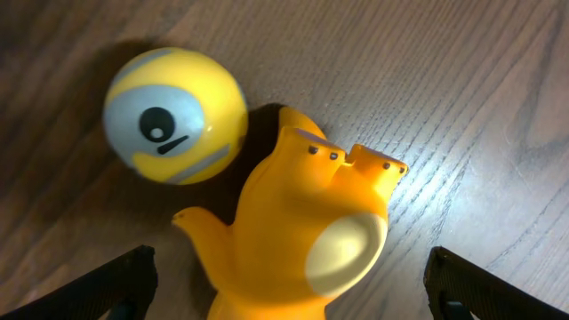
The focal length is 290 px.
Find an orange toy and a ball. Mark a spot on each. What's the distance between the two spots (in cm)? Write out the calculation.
Orange toy: pixel (297, 250), depth ≈ 10.4 cm
Ball: pixel (174, 115), depth ≈ 10.4 cm
Difference across the image ≈ 6.6 cm
Depth difference = 10.4 - 10.4 = 0.0 cm
Total distance = sqrt(difference across the image^2 + depth difference^2) = sqrt(6.6^2 + 0.0^2) = 6.6 cm
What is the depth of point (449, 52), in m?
0.172
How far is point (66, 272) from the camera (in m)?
0.163
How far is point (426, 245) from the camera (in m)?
0.189
